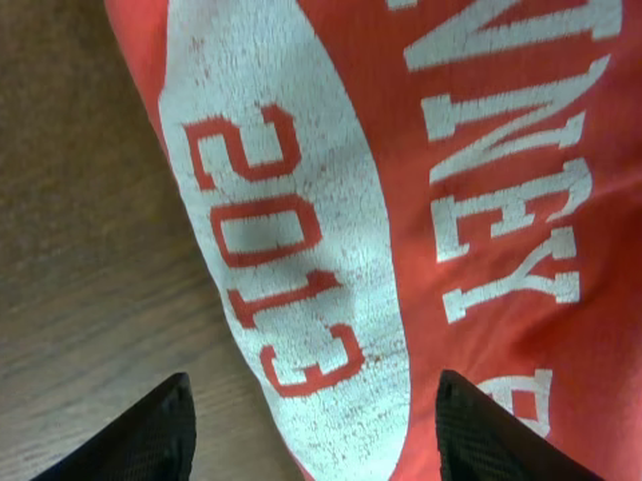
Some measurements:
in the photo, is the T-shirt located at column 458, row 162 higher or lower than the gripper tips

higher

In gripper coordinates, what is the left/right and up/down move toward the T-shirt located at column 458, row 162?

3.5 centimetres to the right, 4.3 centimetres up

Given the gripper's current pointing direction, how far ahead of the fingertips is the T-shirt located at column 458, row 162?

3.3 centimetres

